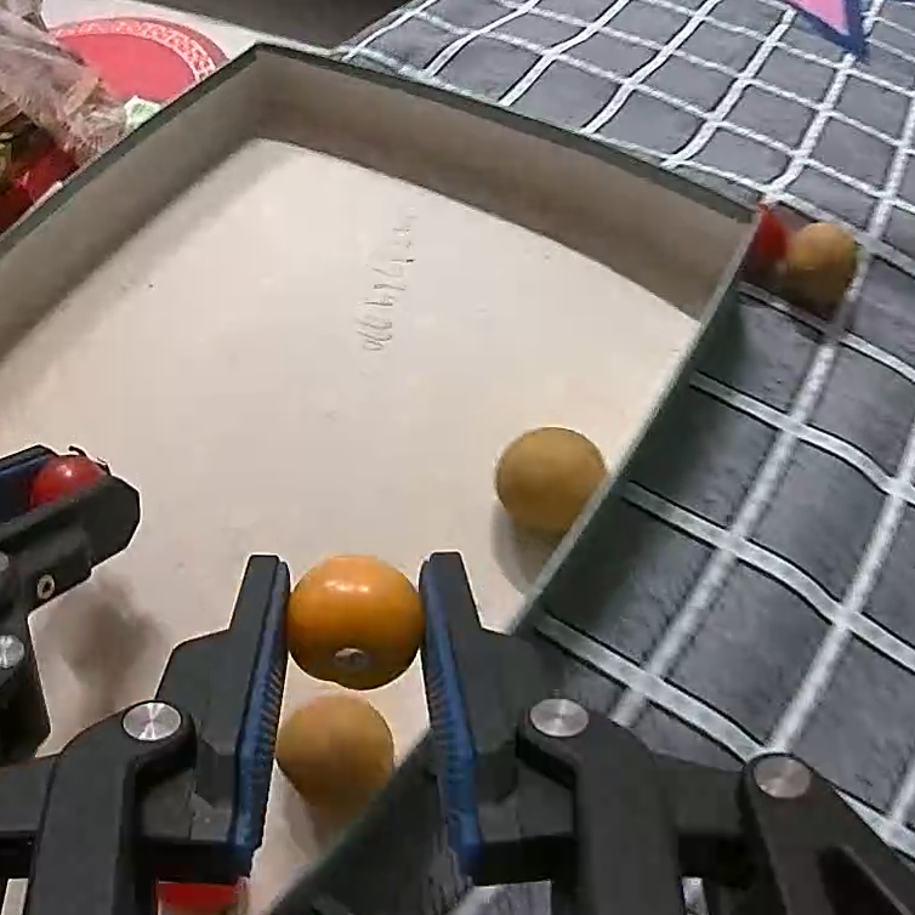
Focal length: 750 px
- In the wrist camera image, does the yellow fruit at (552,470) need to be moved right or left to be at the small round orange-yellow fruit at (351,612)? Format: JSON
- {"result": "left"}
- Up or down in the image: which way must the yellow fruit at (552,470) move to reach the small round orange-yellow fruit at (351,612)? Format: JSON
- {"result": "down"}
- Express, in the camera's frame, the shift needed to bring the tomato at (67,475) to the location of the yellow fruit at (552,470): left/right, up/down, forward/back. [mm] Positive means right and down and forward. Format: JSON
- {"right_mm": 114, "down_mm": -2, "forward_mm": 0}
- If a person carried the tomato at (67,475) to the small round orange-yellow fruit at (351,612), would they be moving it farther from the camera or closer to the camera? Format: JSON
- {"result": "closer"}
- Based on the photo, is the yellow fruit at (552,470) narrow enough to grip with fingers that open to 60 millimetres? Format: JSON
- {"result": true}
